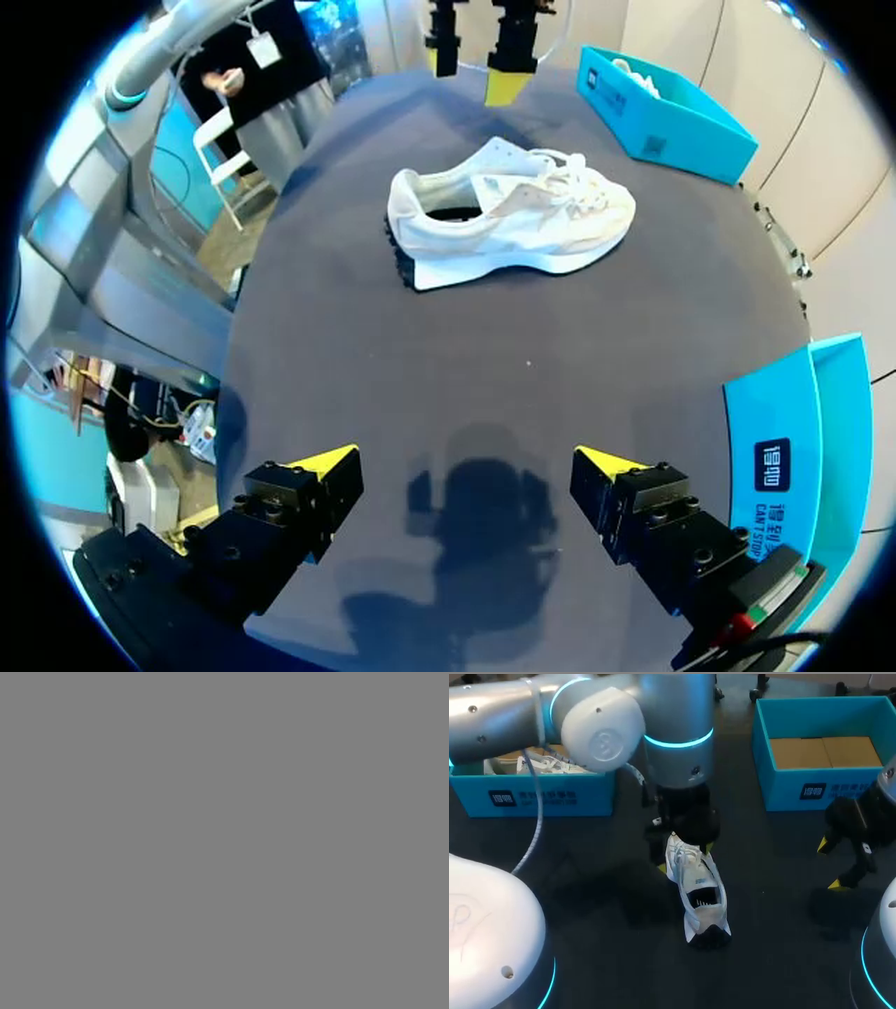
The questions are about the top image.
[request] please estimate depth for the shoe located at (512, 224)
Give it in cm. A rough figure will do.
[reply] The depth is 25 cm.
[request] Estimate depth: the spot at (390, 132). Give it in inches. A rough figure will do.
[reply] The spot at (390, 132) sits about 18 in away.
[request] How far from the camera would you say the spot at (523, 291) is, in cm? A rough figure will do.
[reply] It's 31 cm away.
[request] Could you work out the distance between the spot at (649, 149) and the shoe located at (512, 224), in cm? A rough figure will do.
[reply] Somewhere around 39 cm.
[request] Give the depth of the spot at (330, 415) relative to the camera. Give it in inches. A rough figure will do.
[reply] It's roughly 11 in from the lens.
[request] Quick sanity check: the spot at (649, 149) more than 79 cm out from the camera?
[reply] no
